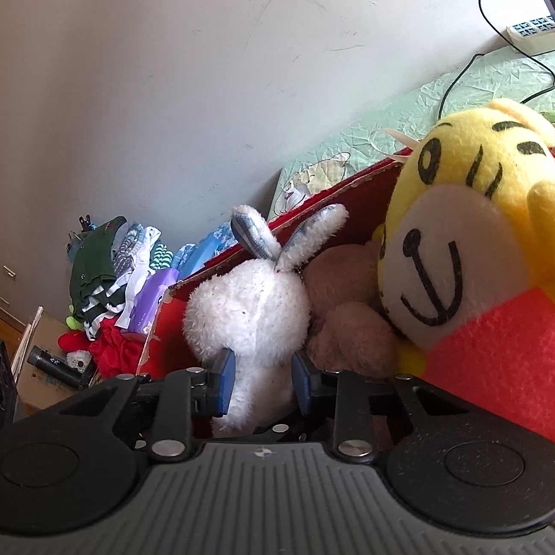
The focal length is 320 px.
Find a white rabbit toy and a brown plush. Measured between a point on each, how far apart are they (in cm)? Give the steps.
White rabbit toy: pixel (251, 308), depth ≈ 16.4 cm
Brown plush: pixel (349, 316), depth ≈ 16.0 cm
Offset across the image ≈ 5.1 cm
Depth offset = 16.4 − 16.0 = 0.4 cm
Total distance = √(offset across the image² + depth offset²) = √(5.1² + 0.4²) = 5.1 cm
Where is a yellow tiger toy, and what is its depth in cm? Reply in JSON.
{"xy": [477, 239], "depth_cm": 8.6}
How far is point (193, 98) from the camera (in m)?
0.55
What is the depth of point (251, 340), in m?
0.16
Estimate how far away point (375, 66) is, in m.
0.45
